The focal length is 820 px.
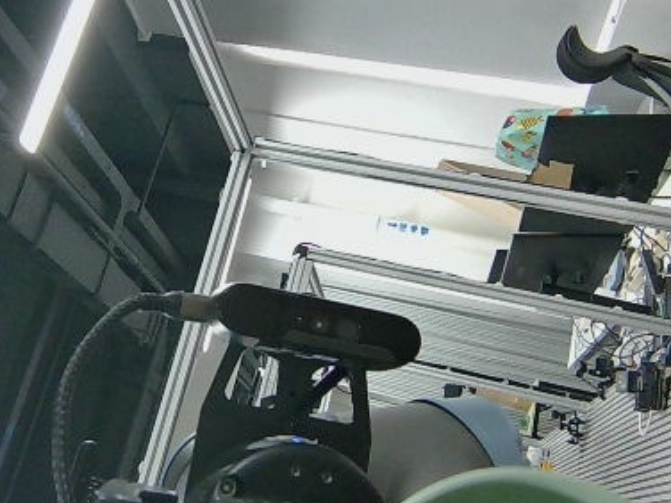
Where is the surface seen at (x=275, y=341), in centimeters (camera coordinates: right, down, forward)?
(-2.4, 3.5, 32.5)

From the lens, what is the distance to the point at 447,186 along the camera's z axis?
1453mm

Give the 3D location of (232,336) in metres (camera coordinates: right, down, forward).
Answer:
(-0.041, 0.034, 0.330)

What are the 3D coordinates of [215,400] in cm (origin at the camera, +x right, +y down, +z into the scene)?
(-5.0, 6.2, 34.0)

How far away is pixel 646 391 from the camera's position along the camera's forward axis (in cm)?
210.3

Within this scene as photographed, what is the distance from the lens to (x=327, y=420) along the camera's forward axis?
1.165 feet

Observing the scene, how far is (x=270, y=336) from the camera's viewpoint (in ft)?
1.062

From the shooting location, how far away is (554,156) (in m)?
2.215

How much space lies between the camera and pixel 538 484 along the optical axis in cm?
19.8

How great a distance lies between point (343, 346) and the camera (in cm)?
33.3

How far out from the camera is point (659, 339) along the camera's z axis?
7.092 feet

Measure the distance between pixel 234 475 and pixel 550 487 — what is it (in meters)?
0.133

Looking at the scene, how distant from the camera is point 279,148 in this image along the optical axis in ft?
4.912

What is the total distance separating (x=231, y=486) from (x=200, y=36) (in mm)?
911
